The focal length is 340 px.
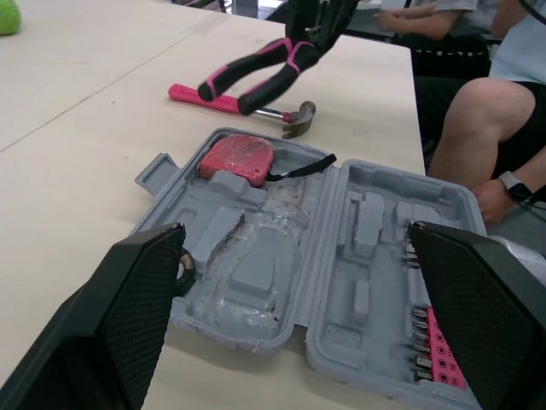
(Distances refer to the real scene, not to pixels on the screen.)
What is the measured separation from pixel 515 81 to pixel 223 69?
2.763ft

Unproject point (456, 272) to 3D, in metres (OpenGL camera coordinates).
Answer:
(0.044, -0.016, -0.077)

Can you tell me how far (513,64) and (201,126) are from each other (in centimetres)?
86.4

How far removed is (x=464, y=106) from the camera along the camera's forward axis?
77.9 centimetres

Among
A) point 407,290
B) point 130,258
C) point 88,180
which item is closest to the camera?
point 130,258

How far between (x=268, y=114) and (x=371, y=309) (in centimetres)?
25.8

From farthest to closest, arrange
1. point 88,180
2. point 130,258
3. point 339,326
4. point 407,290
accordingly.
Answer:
1. point 88,180
2. point 407,290
3. point 339,326
4. point 130,258

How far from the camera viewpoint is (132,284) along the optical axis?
0.07 meters

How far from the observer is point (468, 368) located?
73mm

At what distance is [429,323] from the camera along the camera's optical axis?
199 mm

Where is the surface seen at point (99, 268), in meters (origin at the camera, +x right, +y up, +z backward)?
(-0.034, -0.013, -0.067)

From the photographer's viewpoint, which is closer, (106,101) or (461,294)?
(461,294)

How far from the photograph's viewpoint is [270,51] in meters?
0.28

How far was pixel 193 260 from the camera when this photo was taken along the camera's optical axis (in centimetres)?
22.1

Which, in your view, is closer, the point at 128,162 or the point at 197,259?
the point at 197,259

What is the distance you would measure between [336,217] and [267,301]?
0.09 metres

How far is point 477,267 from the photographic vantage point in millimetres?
69

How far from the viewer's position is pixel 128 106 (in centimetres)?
38.7

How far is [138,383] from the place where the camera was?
7.0cm

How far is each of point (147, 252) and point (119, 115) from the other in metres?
0.35

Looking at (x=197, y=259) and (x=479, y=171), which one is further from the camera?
(x=479, y=171)

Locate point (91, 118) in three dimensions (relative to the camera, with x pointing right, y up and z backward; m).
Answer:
(-0.192, 0.093, -0.361)

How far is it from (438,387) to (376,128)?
306 millimetres
